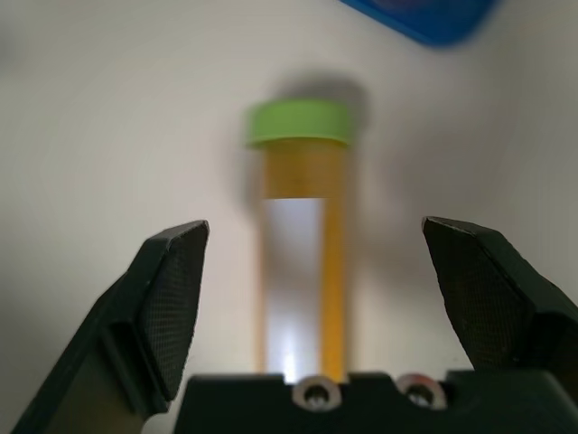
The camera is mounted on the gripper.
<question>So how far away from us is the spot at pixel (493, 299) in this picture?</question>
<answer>7.2 cm.</answer>
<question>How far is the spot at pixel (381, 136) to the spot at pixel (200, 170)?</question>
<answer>6.9 cm.</answer>
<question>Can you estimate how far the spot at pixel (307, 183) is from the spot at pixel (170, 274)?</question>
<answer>5.4 cm.</answer>
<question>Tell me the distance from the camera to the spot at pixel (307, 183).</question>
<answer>11.4 cm.</answer>
